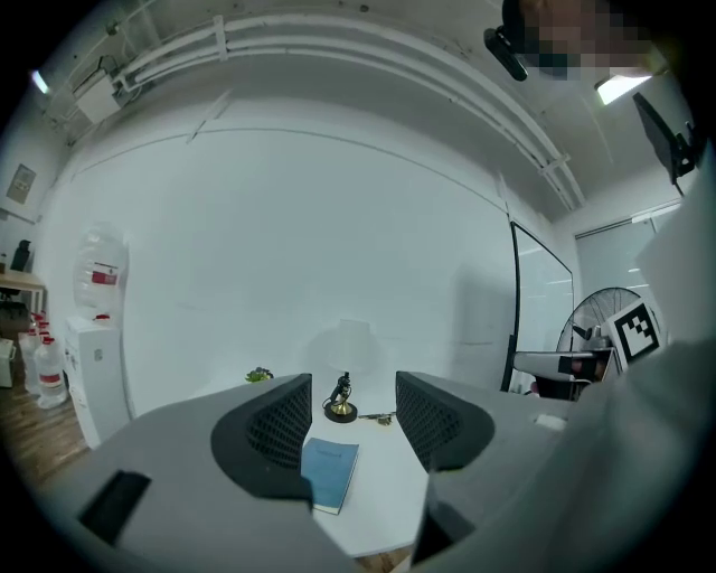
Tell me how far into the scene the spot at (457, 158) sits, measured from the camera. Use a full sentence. Seen from the camera, the spot at (457, 158) lies at a depth of 117.6 cm.
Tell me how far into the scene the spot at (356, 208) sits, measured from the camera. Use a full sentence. Seen from the camera, the spot at (356, 208) lies at a depth of 86.0 cm.
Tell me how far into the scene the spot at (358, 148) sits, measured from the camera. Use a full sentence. Seen from the camera, the spot at (358, 148) lies at a depth of 93.9 cm.
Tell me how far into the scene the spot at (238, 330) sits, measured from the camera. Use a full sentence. Seen from the camera, the spot at (238, 330) lies at a depth of 63.6 cm.
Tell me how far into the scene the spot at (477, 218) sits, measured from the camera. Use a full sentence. Seen from the camera, the spot at (477, 218) lies at a depth of 109.3 cm.
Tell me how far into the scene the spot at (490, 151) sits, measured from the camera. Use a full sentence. Seen from the camera, the spot at (490, 151) lies at a depth of 143.0 cm.
